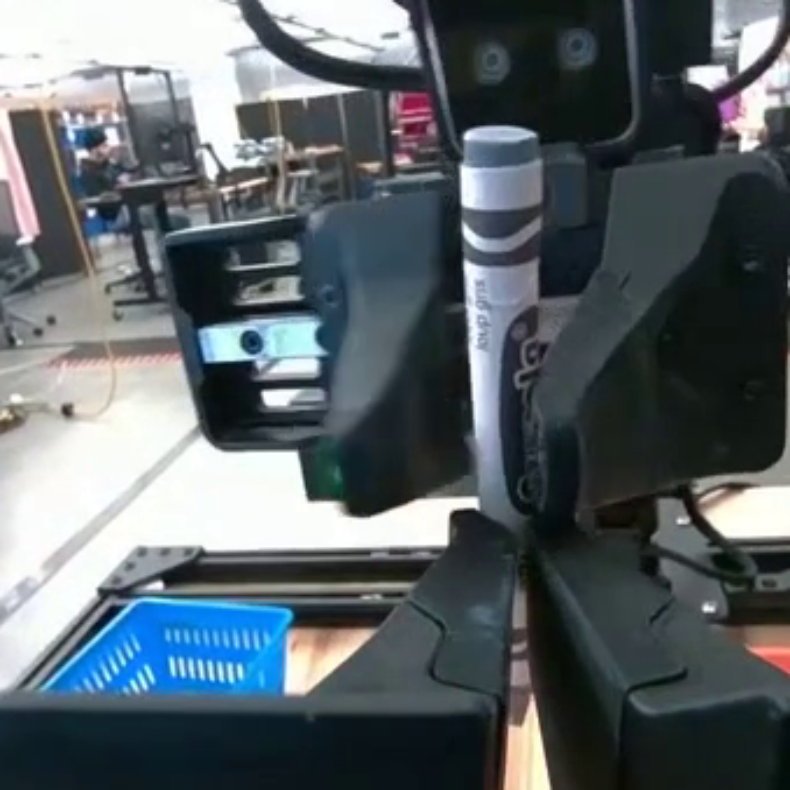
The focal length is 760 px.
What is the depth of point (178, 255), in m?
0.180
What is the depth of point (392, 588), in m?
0.534
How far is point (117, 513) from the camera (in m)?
2.687
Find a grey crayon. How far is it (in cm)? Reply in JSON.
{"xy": [499, 318], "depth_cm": 9.6}
